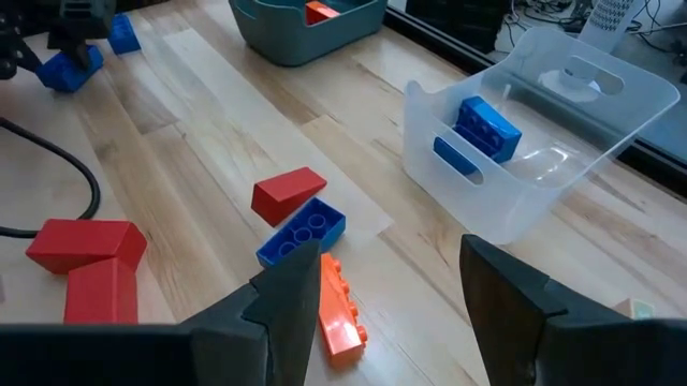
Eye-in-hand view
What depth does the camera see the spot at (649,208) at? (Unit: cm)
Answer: Roughly 30.2 centimeters from the viewpoint.
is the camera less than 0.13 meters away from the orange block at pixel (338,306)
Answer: nope
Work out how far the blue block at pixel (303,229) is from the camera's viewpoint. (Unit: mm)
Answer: Estimated at 258 millimeters.
